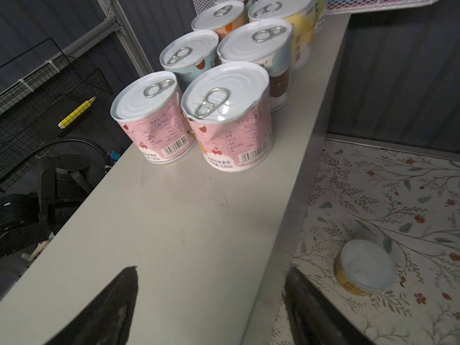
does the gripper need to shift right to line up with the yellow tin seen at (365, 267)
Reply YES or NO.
YES
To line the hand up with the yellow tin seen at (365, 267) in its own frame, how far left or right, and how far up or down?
right: 26 centimetres, down: 20 centimetres
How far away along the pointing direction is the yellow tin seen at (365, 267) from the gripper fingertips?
~16 centimetres
